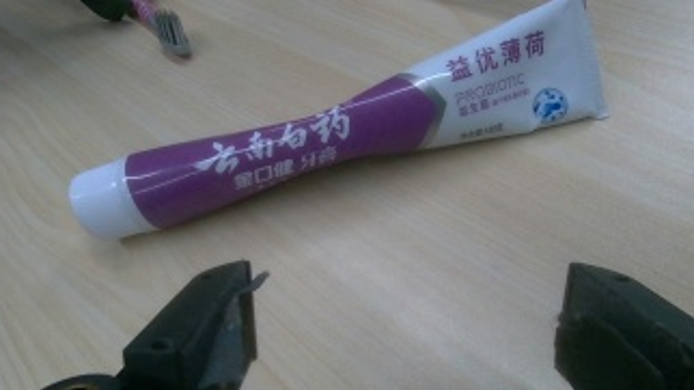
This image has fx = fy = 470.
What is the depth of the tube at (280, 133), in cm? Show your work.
Actual size ≈ 19.6 cm
Edges: (69, 186), (595, 54)
Apparent size = sqrt((595 - 69)^2 + (186 - 54)^2) = 542 px
Depth = focal length * actual size / apparent size = 470 * 19.6 / 542 = 17.0 cm
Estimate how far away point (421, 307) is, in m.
0.15
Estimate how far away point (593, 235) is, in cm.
15.4
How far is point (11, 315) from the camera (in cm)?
17.8
